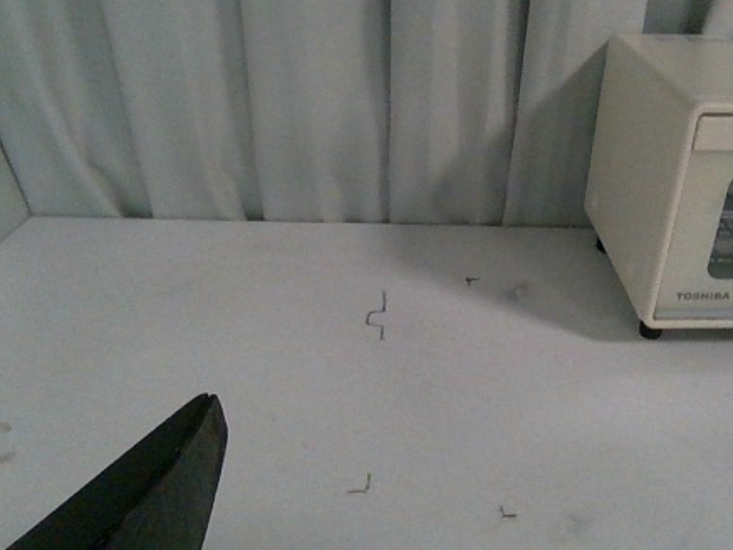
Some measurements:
### Figure out whether point (232, 525) or point (135, 524) is nearer the camera.
point (135, 524)

### closest to cam between point (411, 329) and point (348, 255)?
point (411, 329)

### Tell me the distance from the viewpoint to point (104, 17). Answer in m. Just the number.
0.584

### Point (559, 358) — depth in m? Just the number.
0.508

### Camera distance of point (514, 233) in m? Just the number.
0.681

